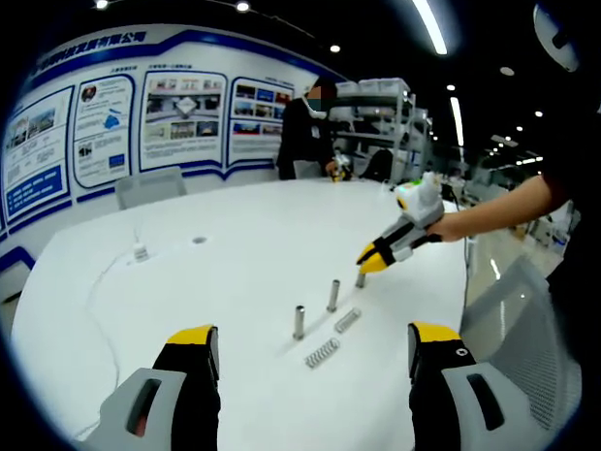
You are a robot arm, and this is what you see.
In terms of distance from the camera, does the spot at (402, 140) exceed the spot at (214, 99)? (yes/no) yes
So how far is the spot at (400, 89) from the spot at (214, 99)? 207cm
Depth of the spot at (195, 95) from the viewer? 161cm
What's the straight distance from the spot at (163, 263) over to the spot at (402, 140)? 285cm
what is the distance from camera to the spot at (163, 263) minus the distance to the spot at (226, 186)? -189cm
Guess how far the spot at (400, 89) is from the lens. 176cm
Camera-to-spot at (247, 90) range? 200cm
